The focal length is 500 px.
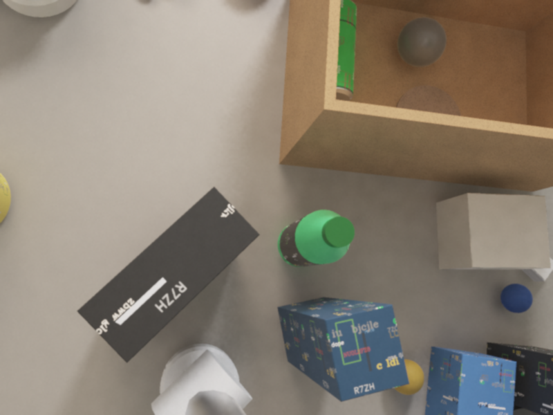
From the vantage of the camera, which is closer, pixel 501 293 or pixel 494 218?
pixel 494 218

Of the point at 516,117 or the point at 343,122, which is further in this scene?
the point at 516,117

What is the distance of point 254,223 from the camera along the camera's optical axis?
65.3 centimetres

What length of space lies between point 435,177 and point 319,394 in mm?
327

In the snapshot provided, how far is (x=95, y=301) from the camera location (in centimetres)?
40.7

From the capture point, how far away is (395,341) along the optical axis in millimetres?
436

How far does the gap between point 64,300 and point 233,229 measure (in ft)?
0.93

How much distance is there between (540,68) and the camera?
0.73 meters

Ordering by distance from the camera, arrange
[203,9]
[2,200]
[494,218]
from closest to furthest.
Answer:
[2,200] < [494,218] < [203,9]

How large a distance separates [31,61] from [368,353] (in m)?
0.53

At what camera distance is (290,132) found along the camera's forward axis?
1.997ft

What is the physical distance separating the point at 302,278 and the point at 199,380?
0.696ft

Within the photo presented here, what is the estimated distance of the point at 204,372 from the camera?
19.42 inches

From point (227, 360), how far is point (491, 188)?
17.44 inches

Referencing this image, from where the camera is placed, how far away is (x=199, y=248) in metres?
0.43

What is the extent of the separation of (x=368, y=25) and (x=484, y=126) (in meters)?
0.31

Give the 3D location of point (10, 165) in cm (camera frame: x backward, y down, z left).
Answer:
(-60.9, -5.1, 32.4)

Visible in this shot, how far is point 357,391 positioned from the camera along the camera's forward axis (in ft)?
1.39

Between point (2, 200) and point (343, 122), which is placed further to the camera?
point (2, 200)

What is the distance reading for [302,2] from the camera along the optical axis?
0.61 metres

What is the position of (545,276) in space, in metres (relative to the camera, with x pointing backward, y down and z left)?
(-0.692, 0.095, -0.372)

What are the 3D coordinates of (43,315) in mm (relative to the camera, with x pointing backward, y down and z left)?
(-591, 128, 275)

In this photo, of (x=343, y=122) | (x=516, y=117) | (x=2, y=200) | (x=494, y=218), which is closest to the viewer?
(x=343, y=122)
